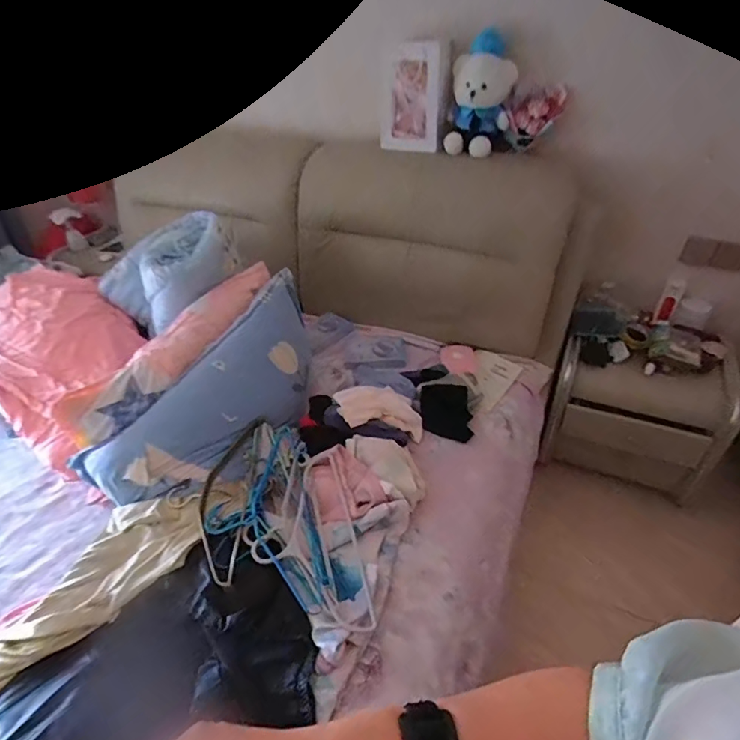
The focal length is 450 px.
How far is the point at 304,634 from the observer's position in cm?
85.8

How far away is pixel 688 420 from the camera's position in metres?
1.489

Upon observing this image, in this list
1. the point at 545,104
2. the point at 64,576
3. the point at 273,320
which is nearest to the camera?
the point at 64,576

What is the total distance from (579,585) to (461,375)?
0.777 m

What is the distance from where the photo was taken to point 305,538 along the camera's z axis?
0.990 m

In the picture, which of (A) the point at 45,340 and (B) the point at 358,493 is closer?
(B) the point at 358,493

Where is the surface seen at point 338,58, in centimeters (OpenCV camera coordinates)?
(-10.6, -106.8, 155.3)

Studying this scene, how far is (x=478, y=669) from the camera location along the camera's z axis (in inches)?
36.76

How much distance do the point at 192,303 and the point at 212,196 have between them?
0.838 m

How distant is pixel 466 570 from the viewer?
3.945ft

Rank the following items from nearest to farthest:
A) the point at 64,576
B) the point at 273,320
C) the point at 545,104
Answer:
1. the point at 64,576
2. the point at 273,320
3. the point at 545,104

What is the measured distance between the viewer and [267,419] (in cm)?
121.1

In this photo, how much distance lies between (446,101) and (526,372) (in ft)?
3.212

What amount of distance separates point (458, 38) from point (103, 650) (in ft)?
5.937

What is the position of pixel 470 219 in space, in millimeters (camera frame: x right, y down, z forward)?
(362, -540, 1632)

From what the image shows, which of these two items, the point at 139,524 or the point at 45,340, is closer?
the point at 139,524

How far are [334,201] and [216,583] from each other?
59.39 inches

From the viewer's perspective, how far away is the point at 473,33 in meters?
1.363

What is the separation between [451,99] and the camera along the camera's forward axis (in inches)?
61.53

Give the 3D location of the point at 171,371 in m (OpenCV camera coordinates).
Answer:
(-0.500, 0.003, 1.145)

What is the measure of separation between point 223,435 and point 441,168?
47.74 inches

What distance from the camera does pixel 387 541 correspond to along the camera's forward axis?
1.044 metres

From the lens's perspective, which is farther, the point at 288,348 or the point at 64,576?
the point at 288,348
